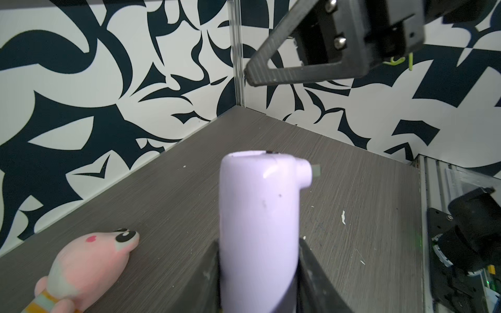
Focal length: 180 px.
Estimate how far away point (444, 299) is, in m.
0.299
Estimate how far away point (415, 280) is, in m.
0.327
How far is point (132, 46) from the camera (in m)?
0.457
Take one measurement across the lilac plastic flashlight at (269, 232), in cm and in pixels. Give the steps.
Real size: about 3.2 cm
Edges: (220, 232), (298, 232)
Size in the image = 298 - 220 = 78 px
